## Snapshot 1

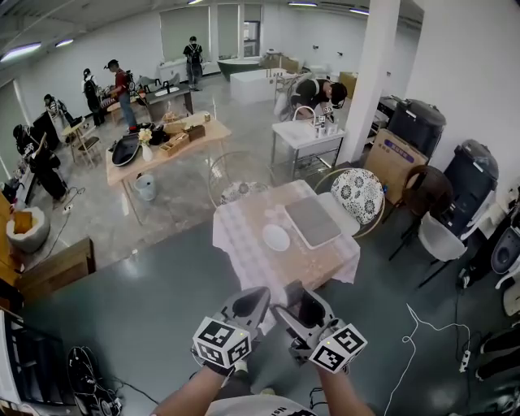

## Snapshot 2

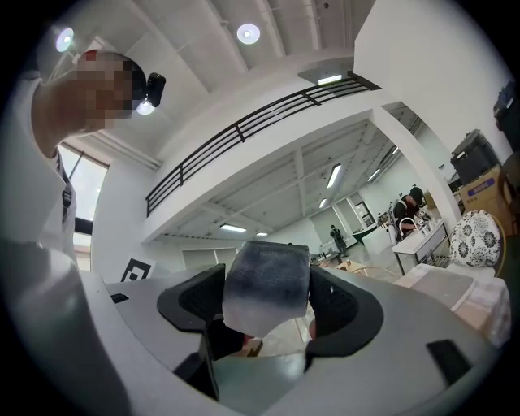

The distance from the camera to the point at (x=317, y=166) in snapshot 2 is 8.7ft.
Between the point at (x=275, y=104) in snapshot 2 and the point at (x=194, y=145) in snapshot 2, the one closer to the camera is the point at (x=275, y=104) in snapshot 2.
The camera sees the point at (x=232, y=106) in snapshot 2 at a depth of 8.0ft.
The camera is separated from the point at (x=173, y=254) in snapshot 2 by 8.9ft.
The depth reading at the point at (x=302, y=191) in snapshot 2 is 10.7ft.
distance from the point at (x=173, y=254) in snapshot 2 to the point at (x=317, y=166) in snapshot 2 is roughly 14.0ft
